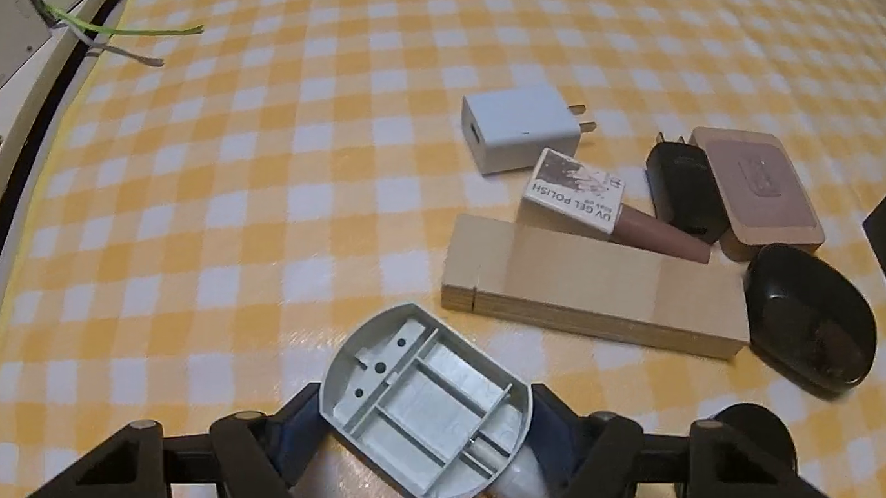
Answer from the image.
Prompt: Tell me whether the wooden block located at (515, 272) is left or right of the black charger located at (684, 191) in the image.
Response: Left.

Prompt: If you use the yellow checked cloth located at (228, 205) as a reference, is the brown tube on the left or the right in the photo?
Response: Right.

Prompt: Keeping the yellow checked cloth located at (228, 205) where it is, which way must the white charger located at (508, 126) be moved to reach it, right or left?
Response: Left.

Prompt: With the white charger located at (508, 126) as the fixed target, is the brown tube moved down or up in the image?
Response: Up.

